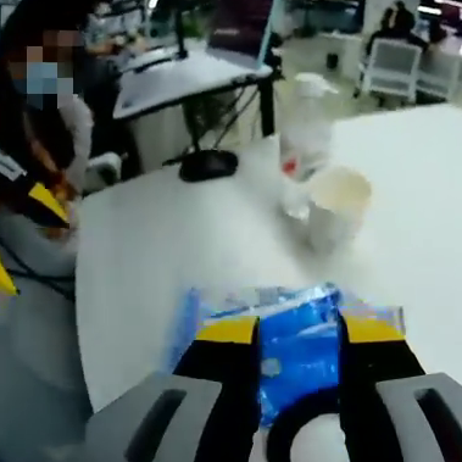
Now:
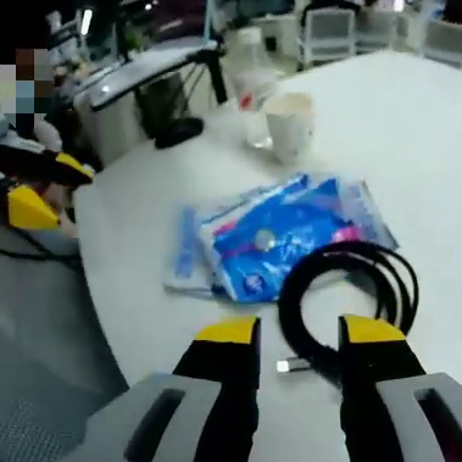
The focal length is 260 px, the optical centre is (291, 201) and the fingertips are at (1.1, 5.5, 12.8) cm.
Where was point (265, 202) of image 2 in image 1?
[282, 315]
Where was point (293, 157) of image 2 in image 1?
[329, 250]
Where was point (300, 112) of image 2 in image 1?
[348, 207]
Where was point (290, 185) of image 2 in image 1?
[317, 299]
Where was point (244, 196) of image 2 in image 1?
[261, 294]
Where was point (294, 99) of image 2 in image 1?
[345, 184]
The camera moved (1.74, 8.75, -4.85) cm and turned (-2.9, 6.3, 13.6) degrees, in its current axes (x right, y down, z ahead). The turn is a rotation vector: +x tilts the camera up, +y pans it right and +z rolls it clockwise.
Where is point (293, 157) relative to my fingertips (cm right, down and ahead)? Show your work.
Same point in image 1: (329, 250)
Lens distortion: small
With the camera's turn undone = (329, 250) rotated by (2.9, -6.3, -13.6) degrees = (309, 229)
Shift in y = 229 − 157 = 72 px
Pixels from centre = 229 − 201 = 28 px
Depth = (focal length × move down − pixels from centre × move ahead) / shift = (260 × 8.75 − 28 × (-4.85)) / 72 = (2275 − (-135.8)) / 72 = 2410.8 / 72 = 33.5 cm
Right of the camera = (x − centre x) × depth / focal length = (293 − 291) × 33.5 / 260 = 0.3 cm
Down from the camera = (y − centre y) × depth / focal length = (157 − 201) × 33.5 / 260 = -5.7 cm
From the fingertips = (right, down, depth) − fingertips = (0.3, -5.7, 33.5) − (1.1, 5.5, 12.8) = (-0.8, -11.2, 20.7) cm
Is that point where the fingertips would close? no
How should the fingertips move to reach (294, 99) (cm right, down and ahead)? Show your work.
Same point in image 1: (345, 184)
Lens distortion: too large to triangulate
Depth by eye ≈ 31.8 cm
Right of the camera ≈ 0.4 cm
Down from the camera ≈ -13.2 cm
From the fingertips = (right, down, depth) − fingertips = (0.4, -13.2, 31.8) − (1.1, 5.5, 12.8) = (-0.7, -18.7, 19.0) cm
Is that point where the fingertips would close? no
